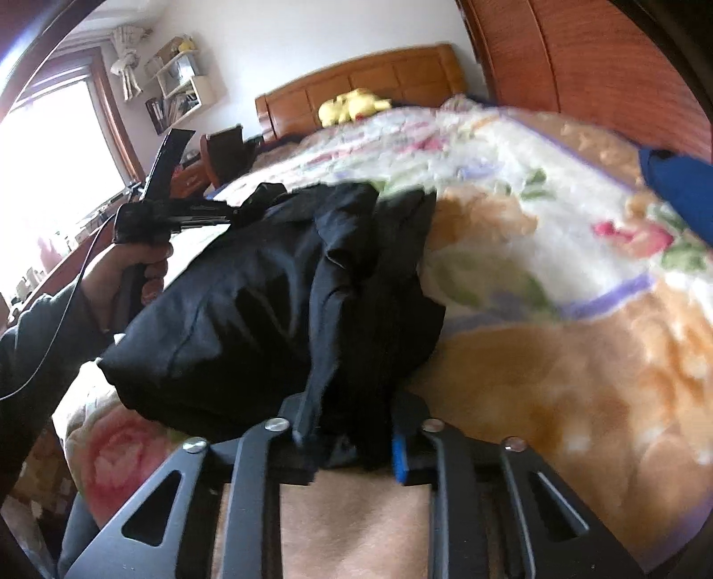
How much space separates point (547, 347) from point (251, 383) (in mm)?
163

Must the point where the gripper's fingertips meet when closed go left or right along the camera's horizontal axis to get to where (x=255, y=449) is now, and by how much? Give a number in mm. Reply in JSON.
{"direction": "left", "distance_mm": 30}

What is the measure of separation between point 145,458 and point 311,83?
1.942m

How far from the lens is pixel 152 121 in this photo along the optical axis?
4.407ft

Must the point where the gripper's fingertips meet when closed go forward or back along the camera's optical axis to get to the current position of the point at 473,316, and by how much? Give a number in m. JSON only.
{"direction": "forward", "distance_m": 0.037}

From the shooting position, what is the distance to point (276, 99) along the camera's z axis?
142.5 centimetres

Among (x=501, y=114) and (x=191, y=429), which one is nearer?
(x=191, y=429)

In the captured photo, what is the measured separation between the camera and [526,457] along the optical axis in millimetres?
61

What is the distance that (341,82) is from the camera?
1.315 meters

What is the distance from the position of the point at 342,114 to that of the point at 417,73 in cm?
56.6

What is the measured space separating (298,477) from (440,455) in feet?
0.141

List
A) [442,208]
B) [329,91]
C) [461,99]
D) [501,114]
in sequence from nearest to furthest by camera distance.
[442,208]
[501,114]
[461,99]
[329,91]

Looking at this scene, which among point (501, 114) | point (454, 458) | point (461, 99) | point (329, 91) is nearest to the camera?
point (454, 458)

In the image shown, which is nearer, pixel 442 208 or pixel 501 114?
pixel 442 208

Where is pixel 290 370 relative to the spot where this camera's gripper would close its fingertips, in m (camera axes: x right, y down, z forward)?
(-0.034, -0.002, 0.005)

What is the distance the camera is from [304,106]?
4.682ft

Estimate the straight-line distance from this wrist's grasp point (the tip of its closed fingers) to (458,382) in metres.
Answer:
0.053

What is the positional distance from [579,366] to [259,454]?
0.501 ft

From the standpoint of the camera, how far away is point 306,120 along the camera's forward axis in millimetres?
1471

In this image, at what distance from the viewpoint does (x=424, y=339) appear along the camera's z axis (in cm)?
14.4

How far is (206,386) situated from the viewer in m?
0.122

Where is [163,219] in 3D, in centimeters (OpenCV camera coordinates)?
(-13.8, -5.9, 15.6)

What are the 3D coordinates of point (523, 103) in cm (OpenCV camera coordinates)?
(71.4, -85.3, 78.4)

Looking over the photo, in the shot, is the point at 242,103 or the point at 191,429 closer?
the point at 191,429

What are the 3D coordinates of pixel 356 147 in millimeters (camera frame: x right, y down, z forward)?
(0, -525, 834)

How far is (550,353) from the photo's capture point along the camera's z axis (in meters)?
0.124

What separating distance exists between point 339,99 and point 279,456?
5.627 feet
